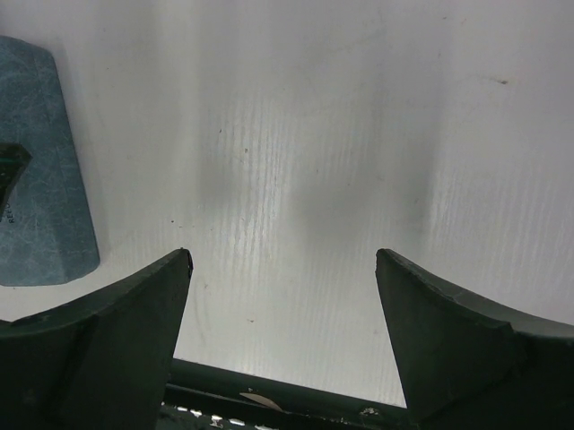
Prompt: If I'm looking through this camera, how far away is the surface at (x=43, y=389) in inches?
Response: The surface at (x=43, y=389) is at a depth of 2.4 inches.

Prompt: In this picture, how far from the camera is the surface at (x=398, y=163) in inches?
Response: The estimated depth of the surface at (x=398, y=163) from the camera is 7.8 inches.

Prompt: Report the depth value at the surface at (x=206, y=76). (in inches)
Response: The camera sees the surface at (x=206, y=76) at a depth of 8.4 inches.

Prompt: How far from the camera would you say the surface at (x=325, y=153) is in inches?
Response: In camera coordinates, the surface at (x=325, y=153) has a depth of 8.2 inches.

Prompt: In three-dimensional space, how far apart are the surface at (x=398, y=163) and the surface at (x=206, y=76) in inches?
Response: A straight line from the surface at (x=398, y=163) to the surface at (x=206, y=76) would be 5.0 inches long.

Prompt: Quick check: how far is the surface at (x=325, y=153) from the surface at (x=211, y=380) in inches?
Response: The straight-line distance between the surface at (x=325, y=153) and the surface at (x=211, y=380) is 7.6 inches.

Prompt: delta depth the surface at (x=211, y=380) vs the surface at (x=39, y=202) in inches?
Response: The surface at (x=211, y=380) is more remote from the camera than the surface at (x=39, y=202) by 1.8 inches.

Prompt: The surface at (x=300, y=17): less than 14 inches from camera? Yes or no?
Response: Yes

